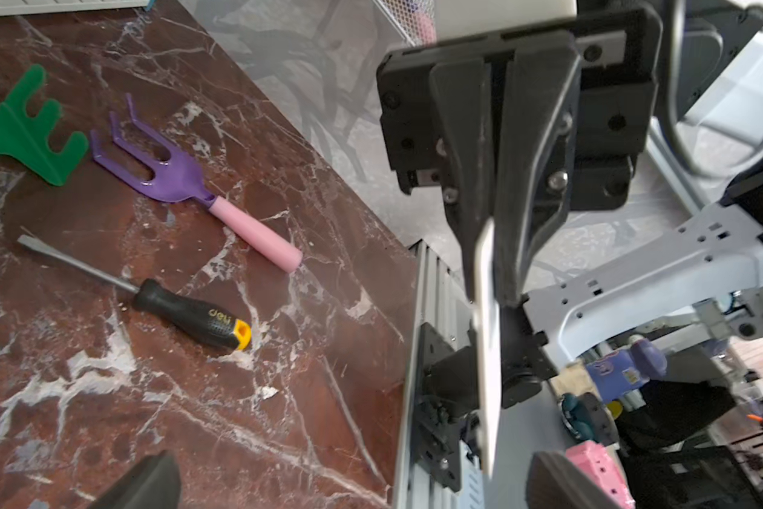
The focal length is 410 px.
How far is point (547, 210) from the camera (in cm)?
15.4
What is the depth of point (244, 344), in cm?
31.7
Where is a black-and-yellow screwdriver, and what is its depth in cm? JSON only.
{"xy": [221, 330], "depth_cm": 30.3}
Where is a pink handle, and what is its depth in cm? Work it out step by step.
Pixel: (250, 229)
Endpoints: (212, 203), (298, 265)
Size in the image = sqrt((298 - 212)^2 + (265 - 203)^2) = 106 px
Actual size ≈ 10.1 cm
Depth = focal length * actual size / size in the image = 410 * 10.1 / 106 = 39.1 cm
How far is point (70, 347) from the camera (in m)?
0.247
